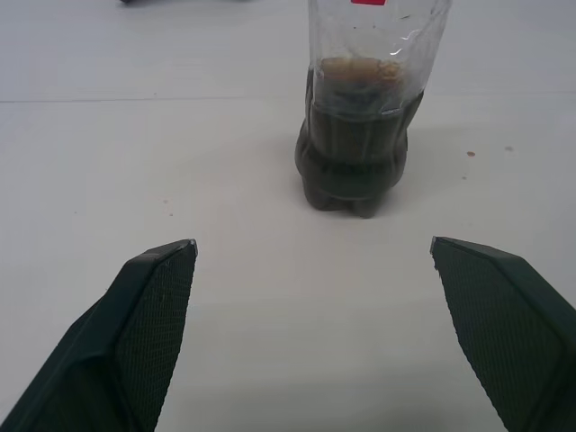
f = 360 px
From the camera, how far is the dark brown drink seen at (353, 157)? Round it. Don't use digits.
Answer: nineteen centimetres
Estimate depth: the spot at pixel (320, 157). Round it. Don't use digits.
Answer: twenty centimetres
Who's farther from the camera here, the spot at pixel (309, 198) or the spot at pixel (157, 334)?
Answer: the spot at pixel (309, 198)
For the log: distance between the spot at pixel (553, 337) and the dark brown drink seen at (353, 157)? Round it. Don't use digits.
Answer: fourteen centimetres
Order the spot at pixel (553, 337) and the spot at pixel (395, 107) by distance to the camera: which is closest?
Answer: the spot at pixel (553, 337)
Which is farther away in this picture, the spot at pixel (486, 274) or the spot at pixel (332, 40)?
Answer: the spot at pixel (332, 40)
